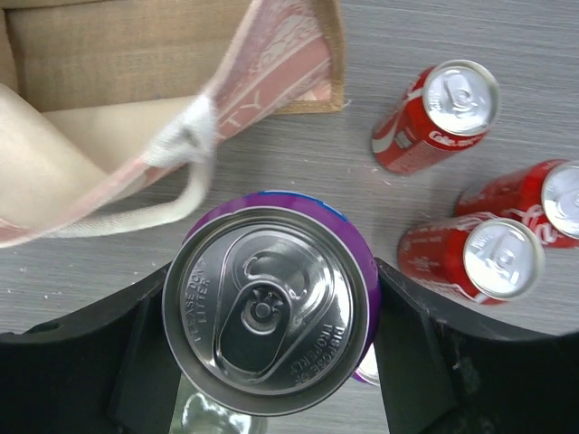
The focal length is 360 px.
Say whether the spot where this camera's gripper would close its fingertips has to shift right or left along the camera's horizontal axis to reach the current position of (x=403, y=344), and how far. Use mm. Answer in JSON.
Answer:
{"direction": "right", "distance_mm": 36}

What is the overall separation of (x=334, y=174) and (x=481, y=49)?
0.20 m

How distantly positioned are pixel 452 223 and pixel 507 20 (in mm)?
260

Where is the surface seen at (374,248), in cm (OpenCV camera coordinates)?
(8.7, 2.6, 34.3)

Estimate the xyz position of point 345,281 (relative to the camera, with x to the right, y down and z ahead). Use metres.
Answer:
(0.016, 0.016, 0.096)

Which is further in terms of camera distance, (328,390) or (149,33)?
(149,33)

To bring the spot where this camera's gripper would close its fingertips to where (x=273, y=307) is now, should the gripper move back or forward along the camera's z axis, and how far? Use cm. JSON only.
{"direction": "back", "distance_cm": 5.5}

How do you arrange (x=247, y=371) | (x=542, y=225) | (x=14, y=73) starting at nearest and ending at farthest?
(x=247, y=371) < (x=542, y=225) < (x=14, y=73)

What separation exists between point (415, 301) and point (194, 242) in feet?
0.20

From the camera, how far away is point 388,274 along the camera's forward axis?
0.12 meters

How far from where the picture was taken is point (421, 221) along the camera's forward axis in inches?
13.66

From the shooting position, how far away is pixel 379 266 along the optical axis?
0.13m

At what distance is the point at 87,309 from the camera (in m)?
0.09

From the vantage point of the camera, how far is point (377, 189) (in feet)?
1.14

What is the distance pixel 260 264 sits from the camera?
0.10m

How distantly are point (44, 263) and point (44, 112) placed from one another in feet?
0.47

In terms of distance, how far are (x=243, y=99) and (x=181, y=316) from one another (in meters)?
0.15

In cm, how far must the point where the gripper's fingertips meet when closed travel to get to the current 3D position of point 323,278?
5.5

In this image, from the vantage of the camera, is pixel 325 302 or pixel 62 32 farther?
pixel 62 32

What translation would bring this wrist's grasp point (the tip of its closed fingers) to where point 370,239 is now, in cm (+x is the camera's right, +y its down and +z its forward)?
(8.5, 0.0, 19.5)

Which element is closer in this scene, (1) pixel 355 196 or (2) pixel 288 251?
(2) pixel 288 251

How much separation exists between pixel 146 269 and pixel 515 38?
1.443ft

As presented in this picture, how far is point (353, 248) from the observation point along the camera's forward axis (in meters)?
0.10

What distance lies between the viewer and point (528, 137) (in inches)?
14.05

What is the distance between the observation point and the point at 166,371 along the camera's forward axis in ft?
0.37

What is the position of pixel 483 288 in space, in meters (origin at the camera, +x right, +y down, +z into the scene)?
(0.129, 0.044, 0.229)

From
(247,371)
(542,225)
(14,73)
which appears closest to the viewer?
(247,371)
